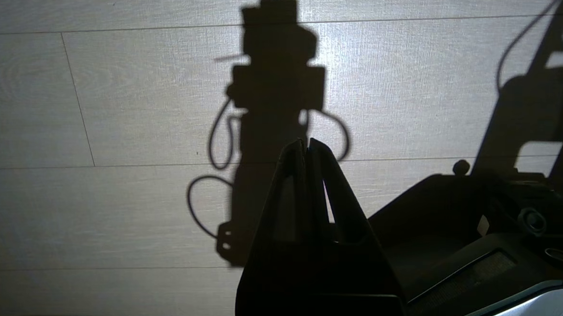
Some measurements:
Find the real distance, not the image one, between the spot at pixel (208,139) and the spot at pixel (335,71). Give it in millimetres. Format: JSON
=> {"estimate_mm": 209}
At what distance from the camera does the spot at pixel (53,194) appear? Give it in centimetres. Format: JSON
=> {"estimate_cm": 50.4}
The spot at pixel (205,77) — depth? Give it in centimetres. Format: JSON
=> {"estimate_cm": 43.9}
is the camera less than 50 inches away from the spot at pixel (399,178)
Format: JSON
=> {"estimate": true}
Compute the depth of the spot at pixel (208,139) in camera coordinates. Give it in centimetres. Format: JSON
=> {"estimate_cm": 46.8}
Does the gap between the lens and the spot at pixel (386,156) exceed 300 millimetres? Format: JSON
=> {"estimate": true}
